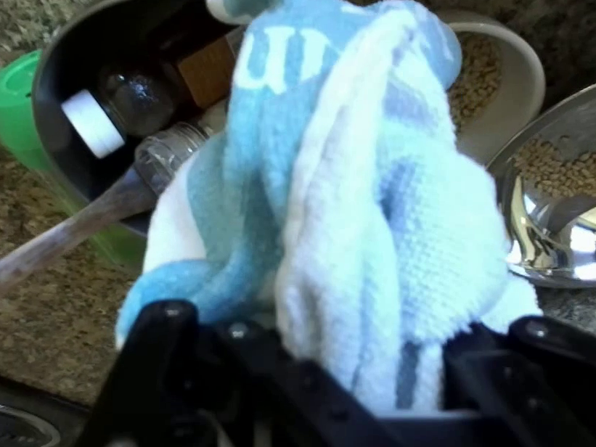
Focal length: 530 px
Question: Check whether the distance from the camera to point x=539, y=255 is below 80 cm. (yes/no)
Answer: Yes

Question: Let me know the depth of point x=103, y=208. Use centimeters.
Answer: 33.7

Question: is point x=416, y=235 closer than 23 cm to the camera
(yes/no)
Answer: Yes

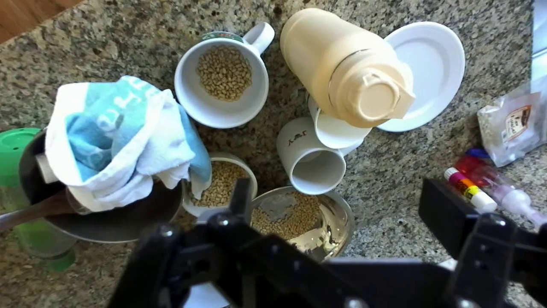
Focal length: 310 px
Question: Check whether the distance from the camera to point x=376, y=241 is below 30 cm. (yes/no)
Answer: No

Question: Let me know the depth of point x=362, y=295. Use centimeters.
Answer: 7.2

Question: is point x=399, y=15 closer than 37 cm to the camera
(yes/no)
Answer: No

